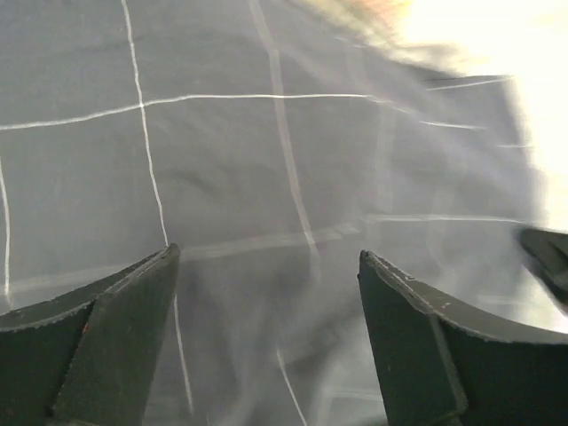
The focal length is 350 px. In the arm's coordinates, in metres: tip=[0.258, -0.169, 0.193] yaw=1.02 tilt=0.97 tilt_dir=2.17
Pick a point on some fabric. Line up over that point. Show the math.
Fabric: at (298, 168)
Going straight down, the gripper lands at: (212, 240)
Gap right in the picture ≈ 0.064 m
Gap up in the picture ≈ 0.049 m
Picture right, in the arm's axes = (cos(yaw), sin(yaw)) = (cos(1.02), sin(1.02)) = (0.523, 0.852)
Picture up, in the arm's axes = (-sin(yaw), cos(yaw)) = (-0.852, 0.523)
Move = gap right * picture right + gap up * picture up = 0.064 * (0.523, 0.852) + 0.049 * (-0.852, 0.523) = (-0.008, 0.080) m
Target = tip + move = (0.258, -0.169) + (-0.008, 0.080) = (0.250, -0.089) m
Distance to move = sqrt((-0.008)^2 + 0.080^2) = 0.080 m
Lined up already (within 0.02 m)? 0.080 >= 0.02, so no
